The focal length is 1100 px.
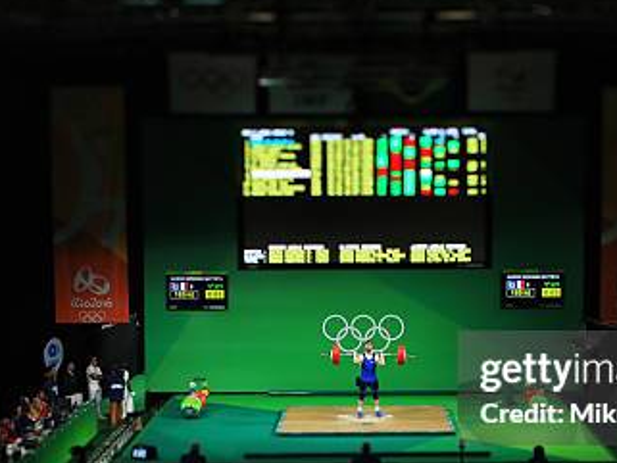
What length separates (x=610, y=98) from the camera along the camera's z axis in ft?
55.3

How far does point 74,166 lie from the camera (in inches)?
680

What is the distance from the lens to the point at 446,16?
47.4ft

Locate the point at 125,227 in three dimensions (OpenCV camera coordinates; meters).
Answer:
(-2.87, -0.06, 17.37)

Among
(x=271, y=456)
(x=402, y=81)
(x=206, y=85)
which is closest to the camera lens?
(x=402, y=81)

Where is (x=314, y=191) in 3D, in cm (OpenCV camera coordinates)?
(9, -61, 1663)

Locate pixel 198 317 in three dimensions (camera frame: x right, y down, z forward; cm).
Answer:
(-177, 140, 1781)

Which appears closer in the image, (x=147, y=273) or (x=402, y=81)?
(x=402, y=81)

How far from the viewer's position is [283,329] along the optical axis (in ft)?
58.3

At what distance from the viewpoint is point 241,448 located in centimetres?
1397

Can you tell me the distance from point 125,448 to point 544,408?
5772 mm

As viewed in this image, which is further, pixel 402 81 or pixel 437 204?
pixel 437 204

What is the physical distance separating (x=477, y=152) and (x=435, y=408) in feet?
12.9

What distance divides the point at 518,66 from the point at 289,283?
4957 mm

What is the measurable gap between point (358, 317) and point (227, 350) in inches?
86.2

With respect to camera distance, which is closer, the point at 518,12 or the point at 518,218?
the point at 518,12

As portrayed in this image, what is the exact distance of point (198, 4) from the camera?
13.5 metres

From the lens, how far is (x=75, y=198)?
17.3 metres

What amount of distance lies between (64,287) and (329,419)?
16.1 feet

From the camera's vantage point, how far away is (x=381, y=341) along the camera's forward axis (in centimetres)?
1764

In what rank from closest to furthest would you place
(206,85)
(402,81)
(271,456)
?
1. (402,81)
2. (271,456)
3. (206,85)

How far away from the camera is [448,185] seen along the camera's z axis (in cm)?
1668

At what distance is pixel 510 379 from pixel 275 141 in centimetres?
510
